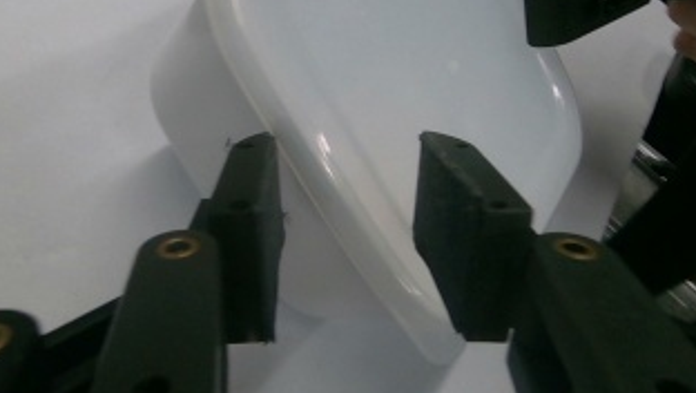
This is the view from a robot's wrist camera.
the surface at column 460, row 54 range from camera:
18.7 centimeters
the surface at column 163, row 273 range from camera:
6.6 centimeters
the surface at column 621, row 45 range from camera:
39.2 centimeters
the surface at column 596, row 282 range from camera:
6.8 centimeters
